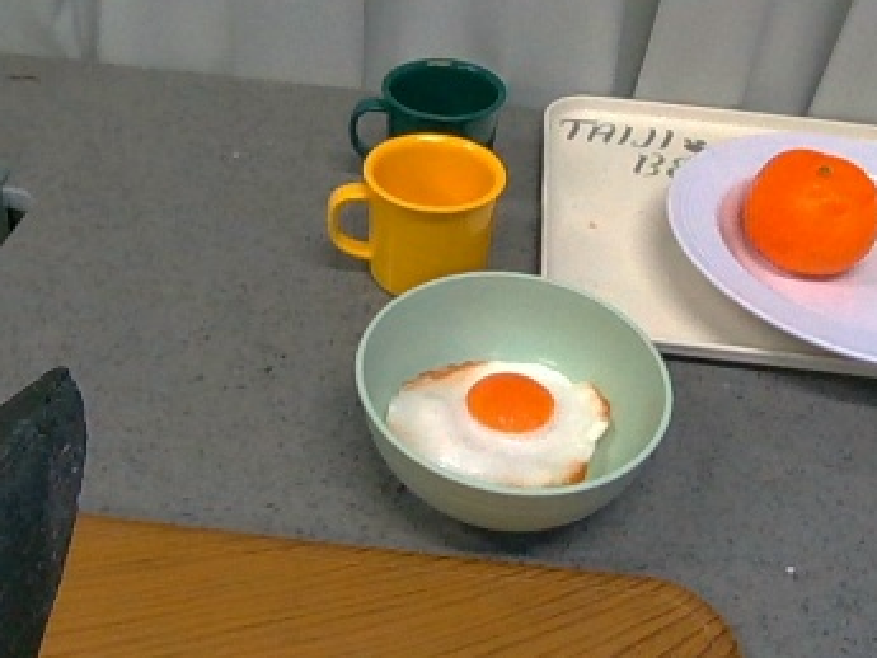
Give the depth of the orange at (809, 214) relative to the camera.
553 millimeters

What's the minimum gripper opening that fits around the orange at (809, 214)?
72 millimeters

